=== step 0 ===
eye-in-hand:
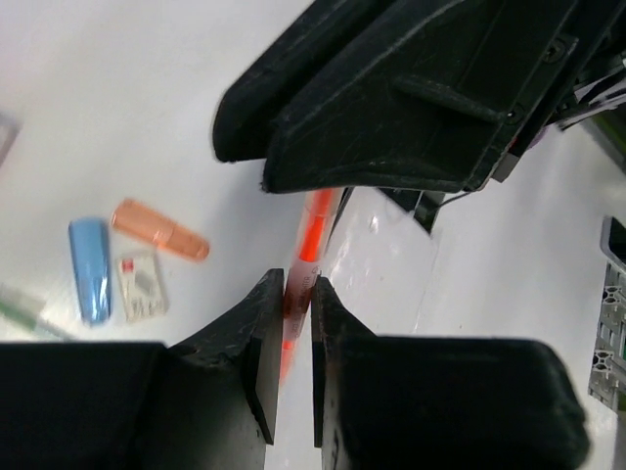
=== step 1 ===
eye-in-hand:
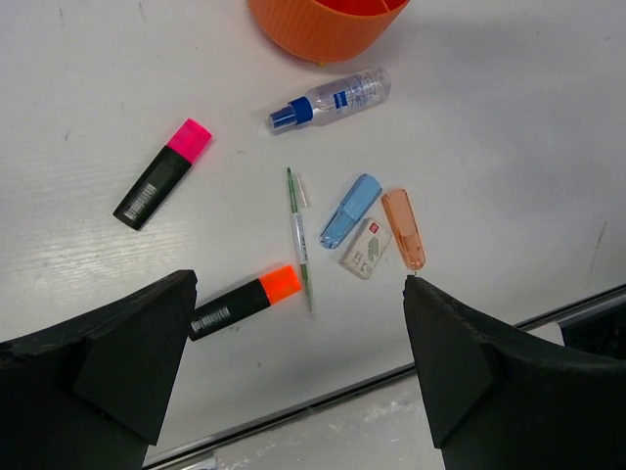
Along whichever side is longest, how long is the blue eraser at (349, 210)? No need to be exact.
That's around 9 cm.
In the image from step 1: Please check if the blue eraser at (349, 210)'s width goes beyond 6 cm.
No.
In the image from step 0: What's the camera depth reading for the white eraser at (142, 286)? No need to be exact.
Roughly 32 cm from the viewpoint.
